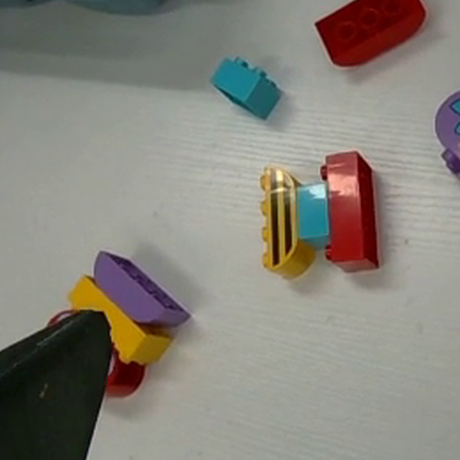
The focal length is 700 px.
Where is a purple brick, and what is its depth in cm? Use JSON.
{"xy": [121, 280], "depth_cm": 42.8}
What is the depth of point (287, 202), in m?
0.401
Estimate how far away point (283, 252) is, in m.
0.395
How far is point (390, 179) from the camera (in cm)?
41.7
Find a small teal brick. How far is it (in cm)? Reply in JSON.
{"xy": [243, 82], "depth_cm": 43.2}
